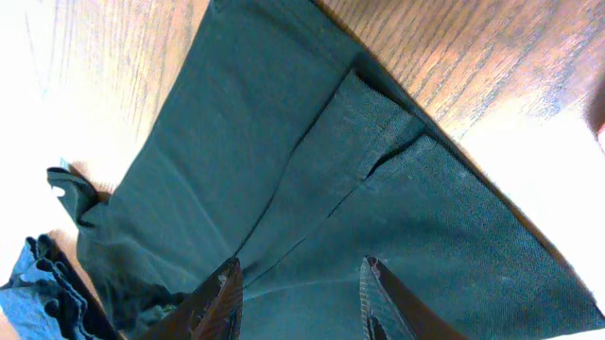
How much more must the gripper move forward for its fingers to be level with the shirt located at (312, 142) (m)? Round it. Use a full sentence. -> The approach depth from the fingertips to the shirt located at (312, 142) is about 0.13 m.
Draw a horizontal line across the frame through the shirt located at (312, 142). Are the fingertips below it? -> Yes.
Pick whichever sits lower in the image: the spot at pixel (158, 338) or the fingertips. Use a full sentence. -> In the image, the spot at pixel (158, 338) appears lower than the fingertips.
